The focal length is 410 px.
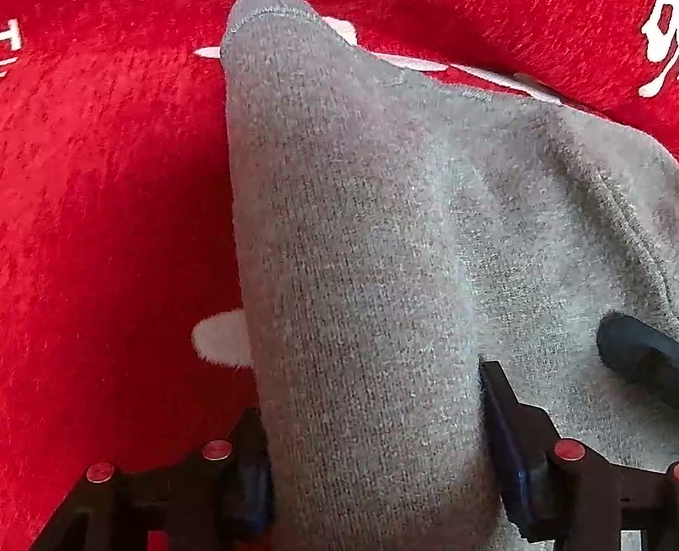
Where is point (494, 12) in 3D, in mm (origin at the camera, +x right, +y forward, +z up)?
(95, 212, 171)

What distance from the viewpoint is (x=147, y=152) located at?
0.180 metres

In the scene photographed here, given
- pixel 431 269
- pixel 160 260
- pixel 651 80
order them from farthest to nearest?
pixel 651 80 > pixel 160 260 > pixel 431 269

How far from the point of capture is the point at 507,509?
0.073 m

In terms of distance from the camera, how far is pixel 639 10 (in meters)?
0.202

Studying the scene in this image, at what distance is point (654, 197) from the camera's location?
0.127m

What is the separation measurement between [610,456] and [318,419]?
0.335 feet

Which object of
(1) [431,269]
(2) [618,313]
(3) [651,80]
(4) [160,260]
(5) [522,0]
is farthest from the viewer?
(3) [651,80]

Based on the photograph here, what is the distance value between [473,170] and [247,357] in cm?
10.8

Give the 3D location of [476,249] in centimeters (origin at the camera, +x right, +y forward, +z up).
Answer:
(4.3, 12.6, 0.8)

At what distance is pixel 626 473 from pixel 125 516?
10.4 cm

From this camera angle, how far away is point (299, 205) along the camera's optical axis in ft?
0.316

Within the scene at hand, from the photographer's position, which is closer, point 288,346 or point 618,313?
point 288,346

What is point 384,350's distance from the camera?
0.088 meters

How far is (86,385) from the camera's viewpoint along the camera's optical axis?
0.127 metres

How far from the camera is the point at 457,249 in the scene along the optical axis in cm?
12.1

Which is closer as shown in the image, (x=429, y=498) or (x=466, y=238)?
(x=429, y=498)

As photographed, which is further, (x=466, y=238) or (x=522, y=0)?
(x=522, y=0)

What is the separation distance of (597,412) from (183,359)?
145mm

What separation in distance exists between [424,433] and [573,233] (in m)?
0.102

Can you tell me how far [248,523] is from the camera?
6.6cm

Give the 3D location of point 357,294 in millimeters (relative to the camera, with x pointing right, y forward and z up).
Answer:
(4, 90, -4)

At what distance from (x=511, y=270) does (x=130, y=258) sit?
14.5 centimetres
